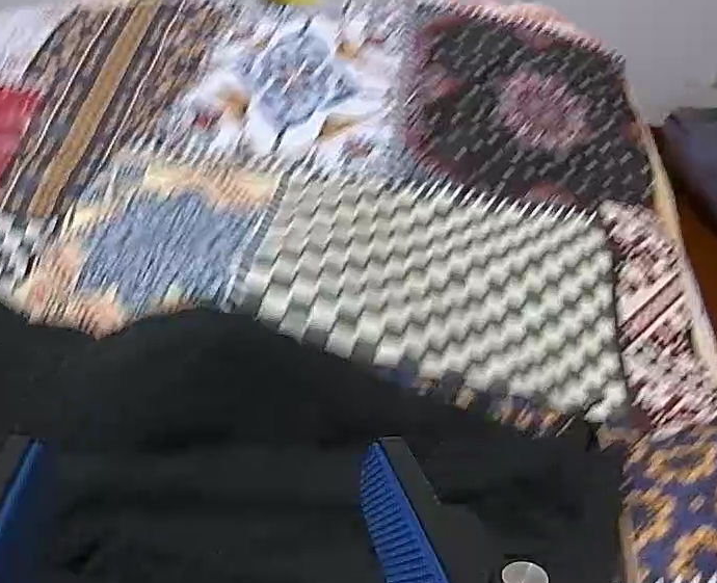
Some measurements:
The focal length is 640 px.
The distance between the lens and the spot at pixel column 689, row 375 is 43.5 centimetres.
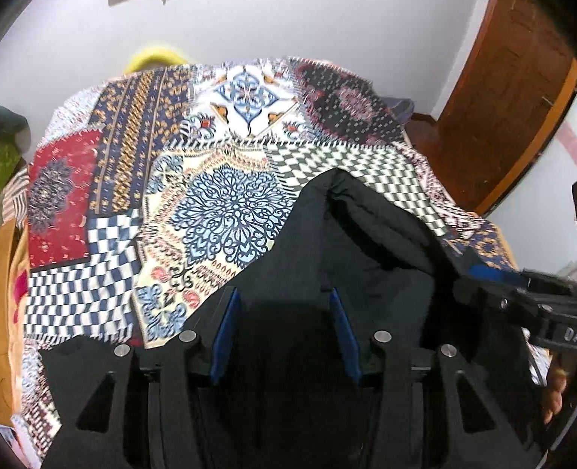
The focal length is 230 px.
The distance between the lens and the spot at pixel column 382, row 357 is 6.5 centimetres.
